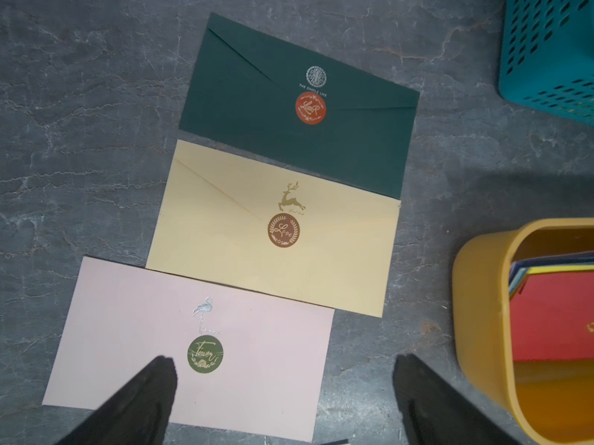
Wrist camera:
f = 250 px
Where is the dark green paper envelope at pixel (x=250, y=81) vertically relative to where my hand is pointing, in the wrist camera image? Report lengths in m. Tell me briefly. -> Around 0.094 m up, I think.
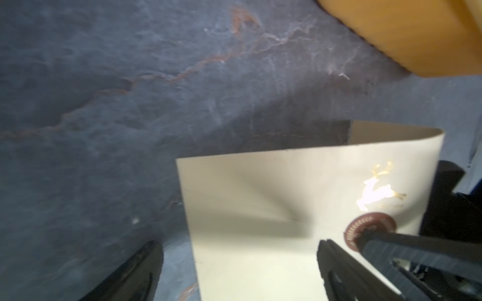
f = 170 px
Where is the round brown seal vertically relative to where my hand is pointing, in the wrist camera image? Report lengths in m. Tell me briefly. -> Around 0.002 m up, I think.
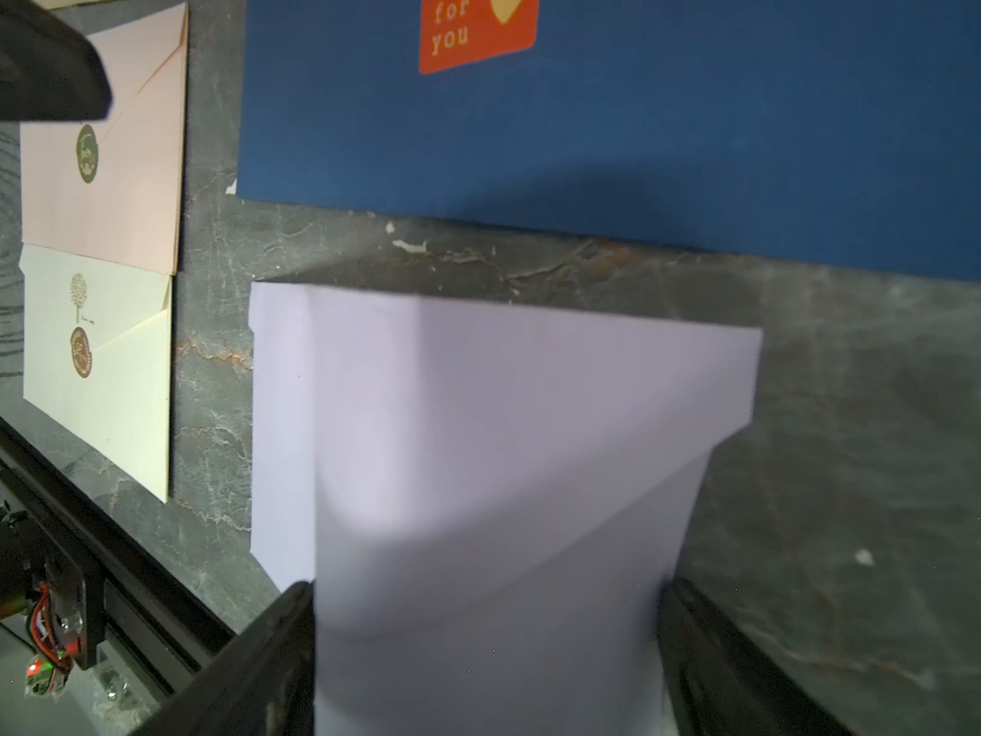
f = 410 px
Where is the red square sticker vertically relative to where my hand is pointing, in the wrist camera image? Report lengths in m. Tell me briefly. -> Around 0.115 m up, I think.
